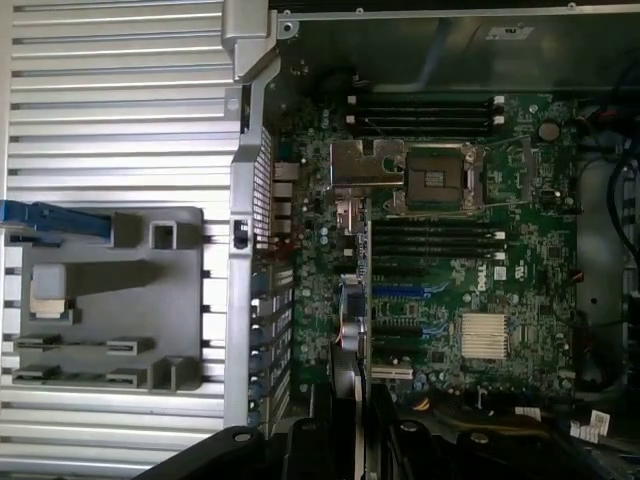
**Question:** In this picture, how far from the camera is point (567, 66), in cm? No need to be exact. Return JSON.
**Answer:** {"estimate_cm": 35}

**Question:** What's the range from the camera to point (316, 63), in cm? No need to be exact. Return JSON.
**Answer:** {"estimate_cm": 35}

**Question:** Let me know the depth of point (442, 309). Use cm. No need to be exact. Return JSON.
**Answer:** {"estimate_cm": 40}

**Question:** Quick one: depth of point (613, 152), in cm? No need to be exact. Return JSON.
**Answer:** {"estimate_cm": 39}

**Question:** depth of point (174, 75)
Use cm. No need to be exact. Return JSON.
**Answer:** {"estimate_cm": 46}

